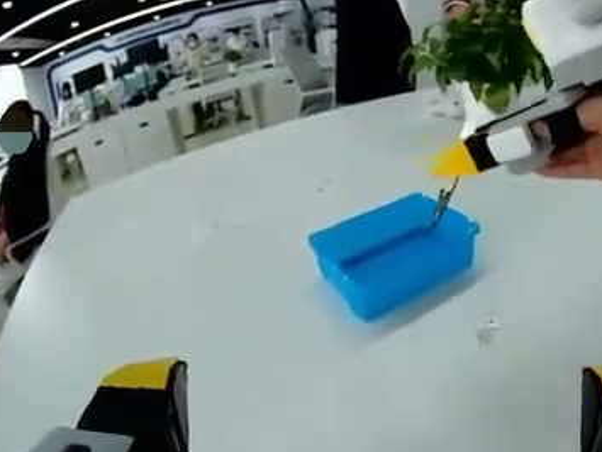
Input: Tell me the distance from the viewpoint to pixel (523, 398).
(1) 10.7 cm
(2) 107.2 cm
(3) 49.8 cm
(4) 23.1 cm
Output: 4
Input: farther from camera: pixel (560, 378) than pixel (109, 93)?
(1) Yes
(2) No
Output: 2
Input: How far from the camera would you say pixel (480, 187) is?
(1) 81.0 cm
(2) 35.7 cm
(3) 23.7 cm
(4) 53.8 cm
Output: 4
